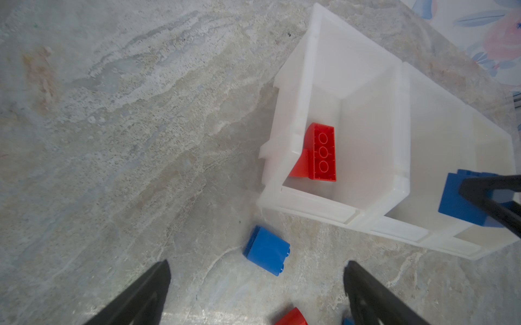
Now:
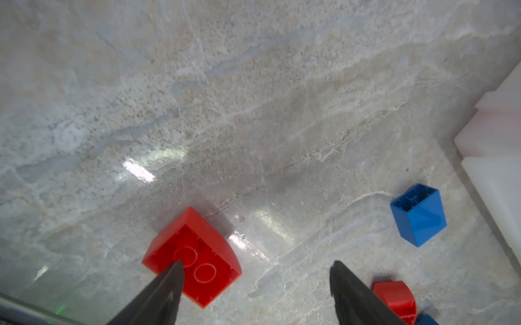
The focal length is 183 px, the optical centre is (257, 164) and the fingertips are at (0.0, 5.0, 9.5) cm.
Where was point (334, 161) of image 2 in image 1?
[168, 254]
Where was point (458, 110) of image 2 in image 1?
[252, 164]
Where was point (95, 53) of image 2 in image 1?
out of view
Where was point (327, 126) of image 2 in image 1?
[148, 235]
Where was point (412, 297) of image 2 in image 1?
[304, 319]
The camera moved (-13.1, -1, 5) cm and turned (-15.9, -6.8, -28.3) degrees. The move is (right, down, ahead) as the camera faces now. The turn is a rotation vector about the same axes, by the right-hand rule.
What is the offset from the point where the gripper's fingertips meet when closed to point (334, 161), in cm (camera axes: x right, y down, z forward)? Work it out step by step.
Same point in image 1: (168, 254)
Lens distortion: small
Without the rotation = (168, 254) rotated by (15.9, 6.8, 28.3) degrees = (181, 155)
Shift in x = 181 - 334 = -153 px
Pixels from centre = 181 - 257 = -76 px
Depth = (focal length × move right - pixels from centre × move ahead) / shift = (183 × (-13.1) - (-76) × 5) / (-153) = (-2397.3 - (-380)) / (-153) = -2017.3 / (-153) = 13.2 cm
Right of the camera = (x - centre x) × depth / focal length = (334 - 257) × 13.2 / 183 = 5.6 cm
Down from the camera = (y - centre y) × depth / focal length = (161 - 164) × 13.2 / 183 = -0.2 cm
Offset = (right, down, depth) - fingertips = (5.6, -0.2, 13.2) - (0.0, 5.0, 9.5) = (5.6, -5.2, 3.7) cm
Is that point where the fingertips would close? no
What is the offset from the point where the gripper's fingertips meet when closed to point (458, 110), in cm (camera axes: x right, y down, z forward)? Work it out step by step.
Same point in image 1: (252, 164)
Lens distortion: small
Without the rotation = (252, 164) rotated by (15.9, 6.8, 28.3) degrees = (287, 117)
Shift in x = 287 - 458 = -171 px
Pixels from centre = 287 - 257 = 30 px
Depth = (focal length × move right - pixels from centre × move ahead) / shift = (183 × (-13.1) - 30 × 5) / (-171) = (-2397.3 - 150) / (-171) = -2547.3 / (-171) = 14.9 cm
Right of the camera ≈ 16.5 cm
Down from the camera ≈ -4.2 cm
Offset = (right, down, depth) - fingertips = (16.5, -4.2, 14.9) - (0.0, 5.0, 9.5) = (16.5, -9.2, 5.4) cm
Is that point where the fingertips would close? no
